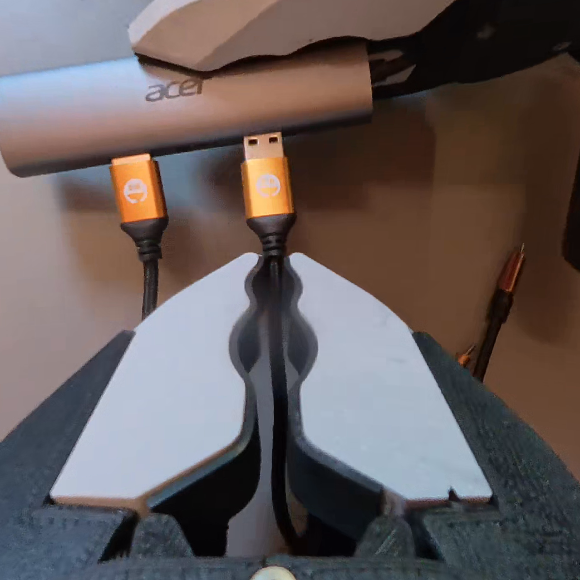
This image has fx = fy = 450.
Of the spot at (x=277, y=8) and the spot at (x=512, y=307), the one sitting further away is the spot at (x=512, y=307).
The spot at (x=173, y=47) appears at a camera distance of 12.0 cm.
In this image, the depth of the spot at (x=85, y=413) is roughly 7.5 cm.
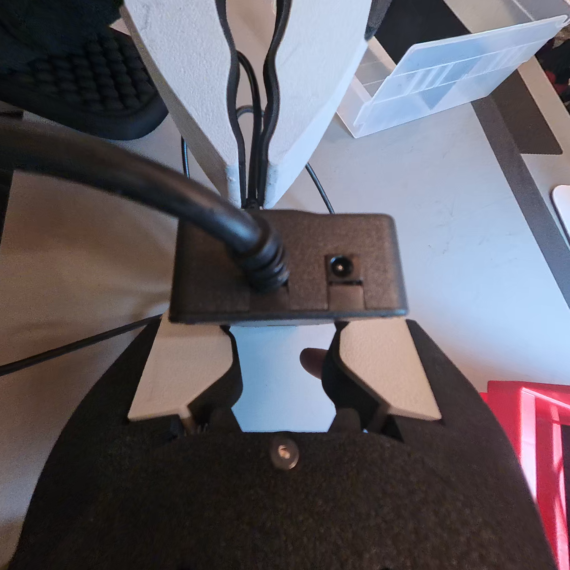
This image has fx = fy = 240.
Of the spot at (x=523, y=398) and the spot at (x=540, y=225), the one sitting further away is the spot at (x=540, y=225).
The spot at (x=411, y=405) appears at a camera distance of 6.2 cm.
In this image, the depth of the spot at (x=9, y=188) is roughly 22.1 cm.
